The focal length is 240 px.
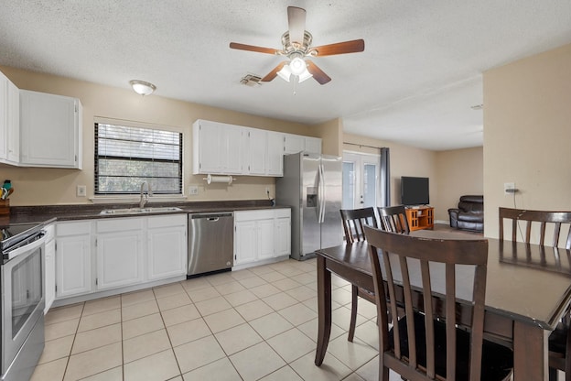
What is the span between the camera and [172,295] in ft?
8.87

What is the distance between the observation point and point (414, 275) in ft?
3.81

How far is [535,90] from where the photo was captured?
91.7 inches

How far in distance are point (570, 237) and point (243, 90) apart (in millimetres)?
3376

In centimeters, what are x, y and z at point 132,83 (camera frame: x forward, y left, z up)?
(291, 187, 130)

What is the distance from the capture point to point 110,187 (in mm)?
3138

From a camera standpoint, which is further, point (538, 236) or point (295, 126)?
point (295, 126)

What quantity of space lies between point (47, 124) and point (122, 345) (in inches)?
94.1

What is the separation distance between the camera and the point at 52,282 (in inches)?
89.2

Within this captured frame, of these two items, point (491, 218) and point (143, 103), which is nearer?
point (491, 218)

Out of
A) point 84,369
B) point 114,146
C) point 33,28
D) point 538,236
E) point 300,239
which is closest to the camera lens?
point 84,369

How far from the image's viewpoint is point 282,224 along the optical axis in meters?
3.96

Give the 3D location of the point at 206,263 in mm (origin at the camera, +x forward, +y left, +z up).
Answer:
(3238, 1064, -980)

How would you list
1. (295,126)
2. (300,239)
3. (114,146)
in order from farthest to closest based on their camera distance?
(295,126) > (300,239) > (114,146)

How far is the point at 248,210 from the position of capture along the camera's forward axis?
361cm

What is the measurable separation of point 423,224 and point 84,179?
26.2ft

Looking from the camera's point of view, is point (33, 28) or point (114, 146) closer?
point (33, 28)

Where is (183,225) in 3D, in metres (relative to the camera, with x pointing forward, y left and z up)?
(3.07, 1.30, -0.45)

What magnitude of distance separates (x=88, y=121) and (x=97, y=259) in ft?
5.65

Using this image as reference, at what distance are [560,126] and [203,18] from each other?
325 centimetres

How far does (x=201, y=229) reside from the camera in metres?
3.19

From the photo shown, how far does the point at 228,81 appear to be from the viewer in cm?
293

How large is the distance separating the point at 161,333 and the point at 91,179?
216 centimetres
